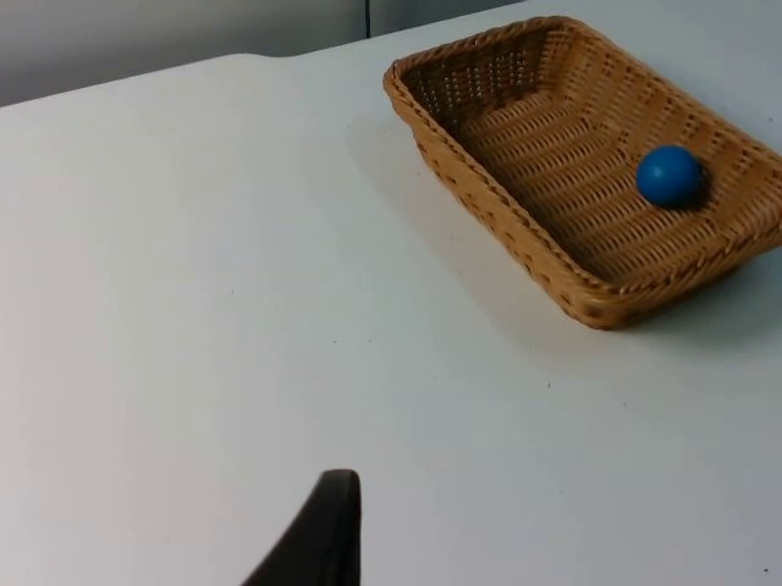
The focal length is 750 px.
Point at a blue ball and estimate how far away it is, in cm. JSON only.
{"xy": [668, 170], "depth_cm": 54.3}
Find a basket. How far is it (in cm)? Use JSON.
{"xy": [533, 116], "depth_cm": 64.7}
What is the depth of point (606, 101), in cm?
62.6
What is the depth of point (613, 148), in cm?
61.5
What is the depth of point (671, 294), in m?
0.466
